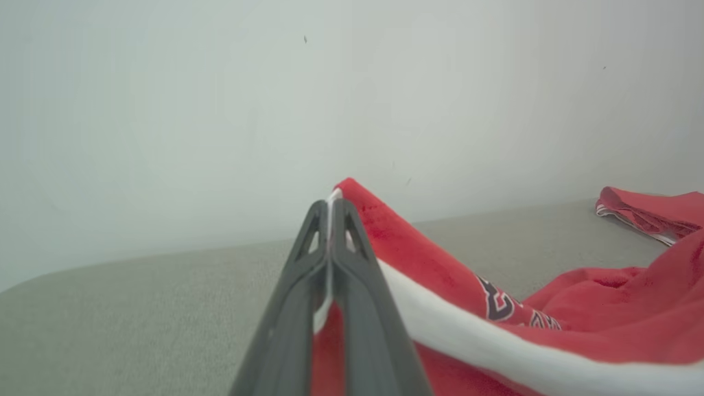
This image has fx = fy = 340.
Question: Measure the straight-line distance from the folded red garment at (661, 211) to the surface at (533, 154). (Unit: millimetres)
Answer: 266

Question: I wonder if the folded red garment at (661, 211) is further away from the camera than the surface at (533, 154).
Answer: No

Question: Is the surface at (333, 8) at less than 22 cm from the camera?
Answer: No

